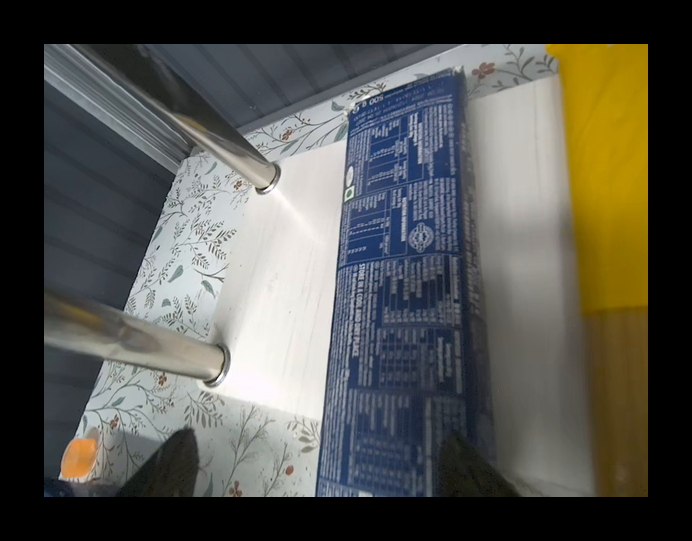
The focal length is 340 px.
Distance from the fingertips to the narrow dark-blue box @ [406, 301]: 0.08 metres.
